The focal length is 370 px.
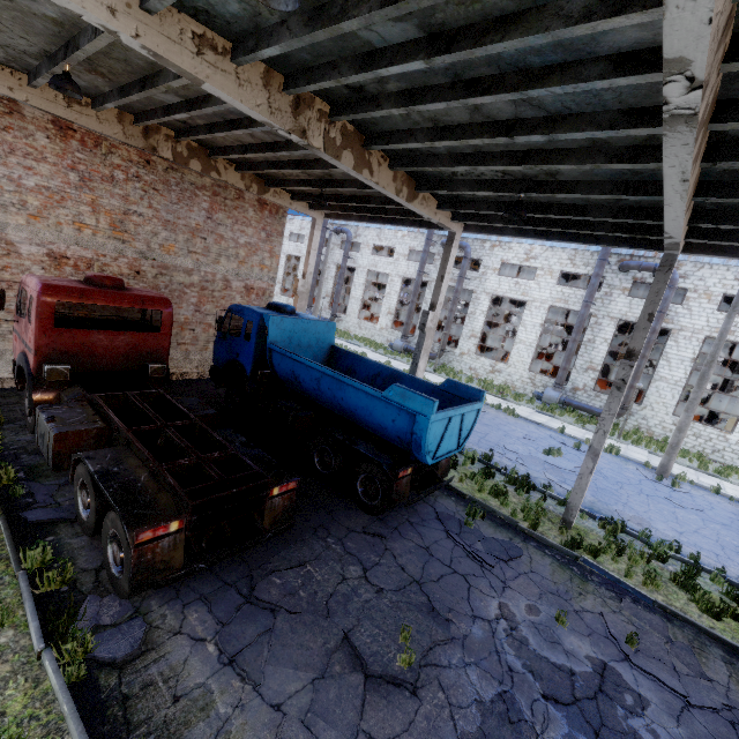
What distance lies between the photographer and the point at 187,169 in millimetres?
12711

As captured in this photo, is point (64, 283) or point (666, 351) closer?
point (64, 283)

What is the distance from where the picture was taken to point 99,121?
10078 millimetres

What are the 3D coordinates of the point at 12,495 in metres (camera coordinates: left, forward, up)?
(6.63, 6.85, -2.34)

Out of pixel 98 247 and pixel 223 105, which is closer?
pixel 223 105

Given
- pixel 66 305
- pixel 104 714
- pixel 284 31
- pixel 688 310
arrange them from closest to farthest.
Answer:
pixel 104 714
pixel 284 31
pixel 66 305
pixel 688 310

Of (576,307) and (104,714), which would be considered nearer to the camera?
(104,714)

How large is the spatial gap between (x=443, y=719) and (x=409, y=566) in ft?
8.86

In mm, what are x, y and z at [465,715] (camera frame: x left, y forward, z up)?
(-1298, 4973, -4654)

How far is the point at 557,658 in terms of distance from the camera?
6156 mm

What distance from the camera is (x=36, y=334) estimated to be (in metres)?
8.02

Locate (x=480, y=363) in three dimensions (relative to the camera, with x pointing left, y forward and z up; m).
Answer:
(-9.26, 30.72, 0.53)

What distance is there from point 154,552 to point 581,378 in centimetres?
2777

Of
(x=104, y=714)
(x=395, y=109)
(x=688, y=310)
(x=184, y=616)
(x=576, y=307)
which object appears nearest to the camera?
(x=104, y=714)

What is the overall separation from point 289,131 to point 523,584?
1012 cm

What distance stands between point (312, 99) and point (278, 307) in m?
6.35

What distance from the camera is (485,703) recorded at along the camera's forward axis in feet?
17.0

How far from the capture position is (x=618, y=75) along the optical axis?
441 centimetres

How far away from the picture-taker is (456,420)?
8.85 meters

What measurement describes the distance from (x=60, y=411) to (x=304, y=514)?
5360 millimetres

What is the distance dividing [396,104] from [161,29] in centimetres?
356

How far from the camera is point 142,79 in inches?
307

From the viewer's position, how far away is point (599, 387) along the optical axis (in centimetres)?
2783
